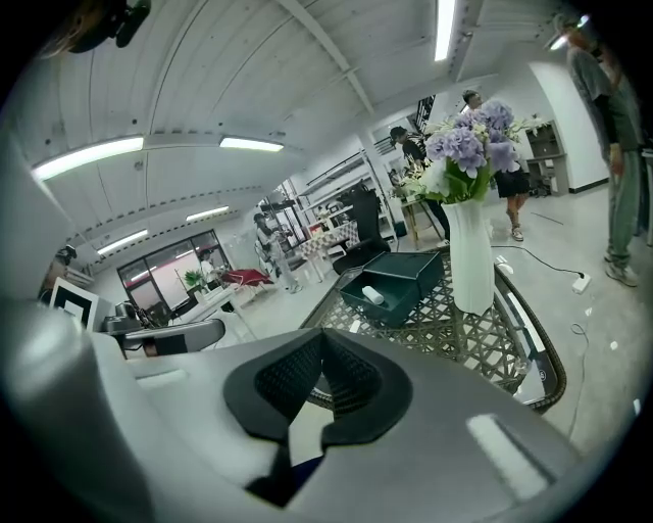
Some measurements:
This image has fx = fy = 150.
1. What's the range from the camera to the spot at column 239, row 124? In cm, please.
Looks like 171.8 cm.
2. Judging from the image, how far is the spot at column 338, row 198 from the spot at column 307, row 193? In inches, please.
That's roughly 32.0 in.
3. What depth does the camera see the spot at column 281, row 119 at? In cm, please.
It's about 204.7 cm away.
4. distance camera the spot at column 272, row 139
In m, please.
Looks like 2.537 m.
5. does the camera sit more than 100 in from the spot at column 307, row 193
yes
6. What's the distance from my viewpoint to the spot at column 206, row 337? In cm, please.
Around 12.7 cm.
